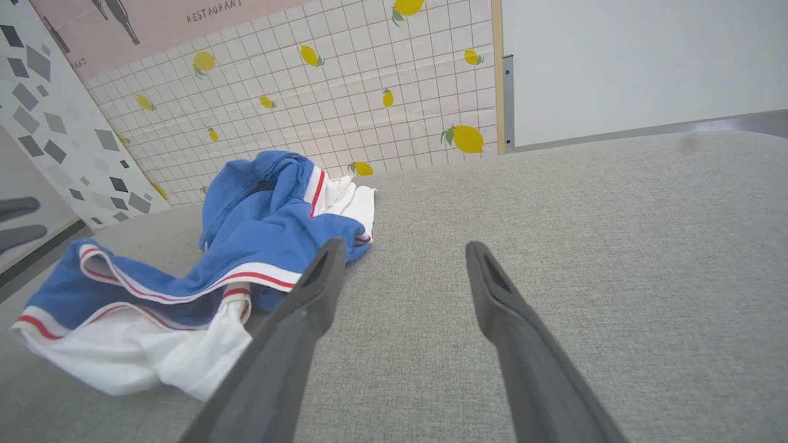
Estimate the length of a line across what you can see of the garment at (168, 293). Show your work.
Actual size ~ 24.8 cm
Edge pixels: (78, 378), (311, 161)
Size in the image = sqrt((311 - 78)**2 + (378 - 161)**2) = 318 px
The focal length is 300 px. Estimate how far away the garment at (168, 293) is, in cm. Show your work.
Depth = focal length * actual size / size in the image = 300 * 24.8 / 318 = 23.4 cm
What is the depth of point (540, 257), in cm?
22.5
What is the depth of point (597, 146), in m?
0.376
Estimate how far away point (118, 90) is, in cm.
92.9
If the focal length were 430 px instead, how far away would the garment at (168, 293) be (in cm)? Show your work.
Depth = focal length * actual size / size in the image = 430 * 24.8 / 318 = 33.5 cm
